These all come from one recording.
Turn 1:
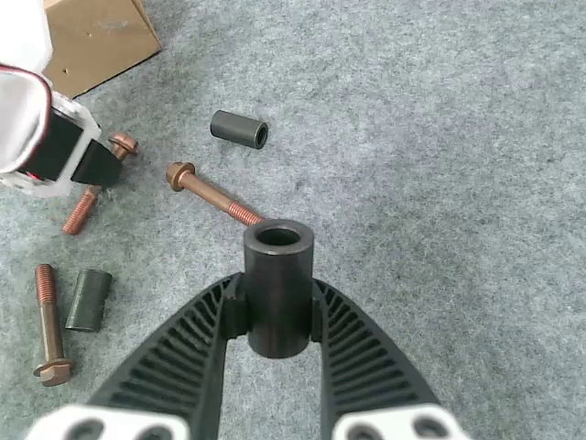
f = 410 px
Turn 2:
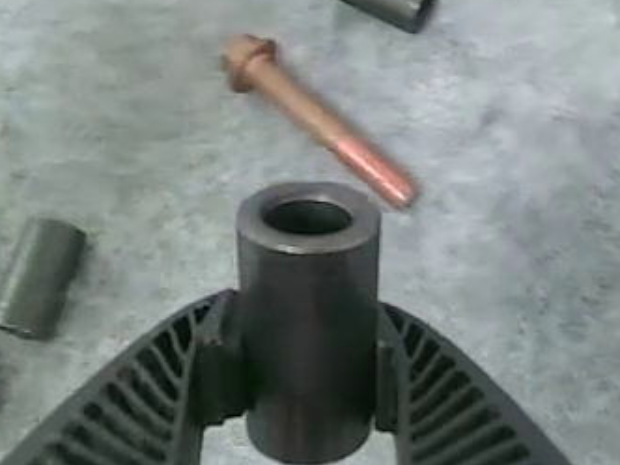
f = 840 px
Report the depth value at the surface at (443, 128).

About 0.256 meters from the camera.

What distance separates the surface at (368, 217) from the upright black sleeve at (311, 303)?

Looks like 0.015 meters.

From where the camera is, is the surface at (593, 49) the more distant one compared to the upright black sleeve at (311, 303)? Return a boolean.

True

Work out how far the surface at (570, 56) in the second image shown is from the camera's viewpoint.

0.255 meters from the camera.

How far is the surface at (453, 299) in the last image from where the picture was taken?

That's 0.238 meters.

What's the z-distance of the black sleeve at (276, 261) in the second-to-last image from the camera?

0.111 meters.

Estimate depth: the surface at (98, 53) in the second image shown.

I'd say 0.291 meters.

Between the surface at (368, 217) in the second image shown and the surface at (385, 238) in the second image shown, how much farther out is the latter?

The surface at (385, 238) in the second image shown is farther by 0.129 meters.

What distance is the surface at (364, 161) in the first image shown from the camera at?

Depth: 0.260 meters.

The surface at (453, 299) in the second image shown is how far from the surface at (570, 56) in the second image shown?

About 0.085 meters.

